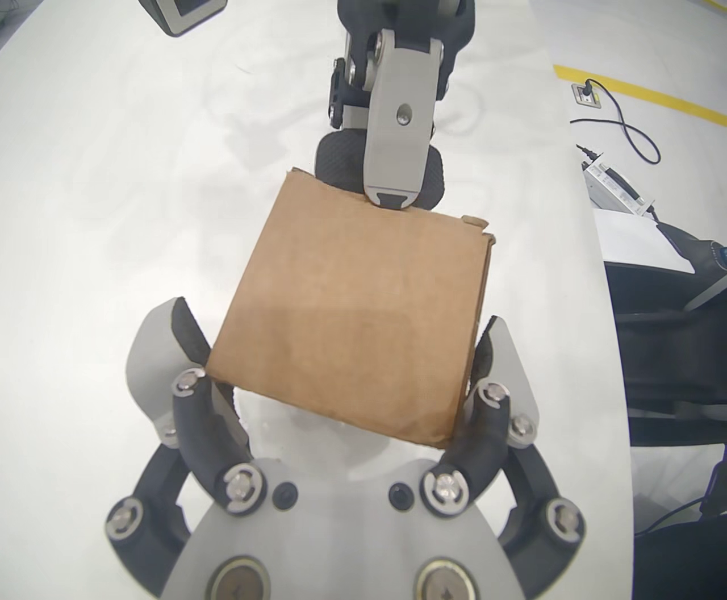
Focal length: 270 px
A grasp on the cardboard requires a jaw opening of about 8.2 cm.
The distance from the camera to the cardboard comes out to 9.1 cm.
